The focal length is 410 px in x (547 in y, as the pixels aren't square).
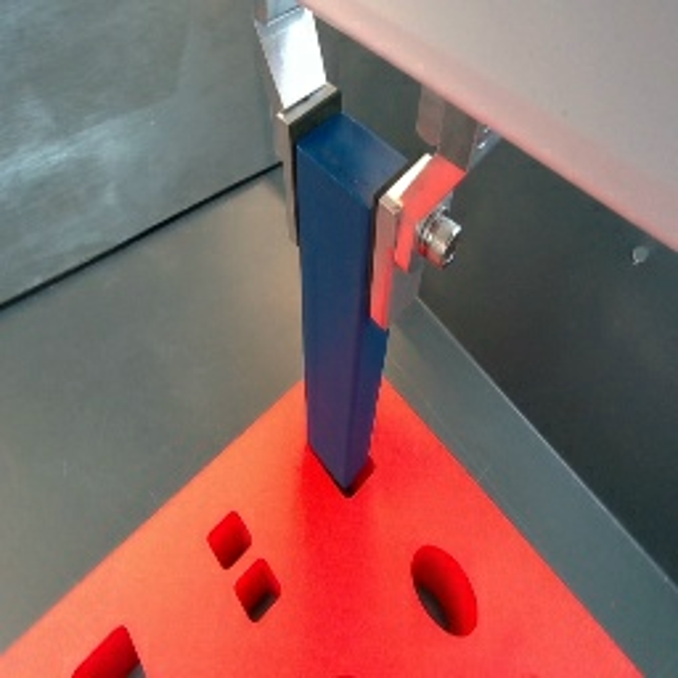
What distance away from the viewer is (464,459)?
298mm

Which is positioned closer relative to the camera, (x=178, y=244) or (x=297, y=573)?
(x=297, y=573)

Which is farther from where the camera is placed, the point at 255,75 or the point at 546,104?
the point at 255,75

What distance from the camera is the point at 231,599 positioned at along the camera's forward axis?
20.1 centimetres

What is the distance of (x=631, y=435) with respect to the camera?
0.863 ft

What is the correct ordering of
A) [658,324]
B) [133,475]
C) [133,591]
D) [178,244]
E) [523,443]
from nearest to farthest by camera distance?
[133,591], [658,324], [133,475], [523,443], [178,244]

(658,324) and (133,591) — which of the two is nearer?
(133,591)

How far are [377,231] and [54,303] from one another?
13.24 inches

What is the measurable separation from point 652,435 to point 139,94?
45.9cm

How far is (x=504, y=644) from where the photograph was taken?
0.646 ft

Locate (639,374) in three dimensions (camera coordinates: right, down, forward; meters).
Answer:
(0.190, 0.017, 0.252)

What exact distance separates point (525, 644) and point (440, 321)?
0.655 feet

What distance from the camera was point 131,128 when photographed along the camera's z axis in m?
0.383

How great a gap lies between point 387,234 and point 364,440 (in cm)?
11.5

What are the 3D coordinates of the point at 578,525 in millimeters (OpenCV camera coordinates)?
(168, 95, 277)

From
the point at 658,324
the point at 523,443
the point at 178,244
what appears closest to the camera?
the point at 658,324

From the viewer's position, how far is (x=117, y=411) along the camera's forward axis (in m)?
0.303

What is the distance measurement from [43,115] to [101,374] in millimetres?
183

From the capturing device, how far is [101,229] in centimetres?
37.3

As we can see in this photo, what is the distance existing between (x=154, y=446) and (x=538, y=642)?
0.820 ft

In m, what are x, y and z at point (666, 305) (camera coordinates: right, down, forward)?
(0.192, -0.014, 0.235)

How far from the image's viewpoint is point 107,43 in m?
0.374

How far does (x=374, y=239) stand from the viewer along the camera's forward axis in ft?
0.416
